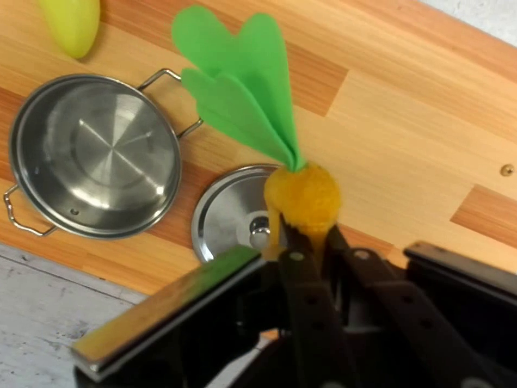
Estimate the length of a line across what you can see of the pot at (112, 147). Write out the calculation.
True size ≈ 10.1 cm
Edges: (99, 239), (108, 77)
Size in the image = √((108 − 99)² + (239 − 77)²) = 162 px
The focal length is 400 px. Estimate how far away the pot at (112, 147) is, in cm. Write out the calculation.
Distance = focal length × true size / size in the image = 400 × 10.1 / 162 = 24.9 cm
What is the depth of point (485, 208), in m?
0.269
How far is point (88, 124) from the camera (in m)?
0.254
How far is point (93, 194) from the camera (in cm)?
27.0
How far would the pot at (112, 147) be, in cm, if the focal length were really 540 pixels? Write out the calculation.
Distance = focal length × true size / size in the image = 540 × 10.1 / 162 = 33.7 cm
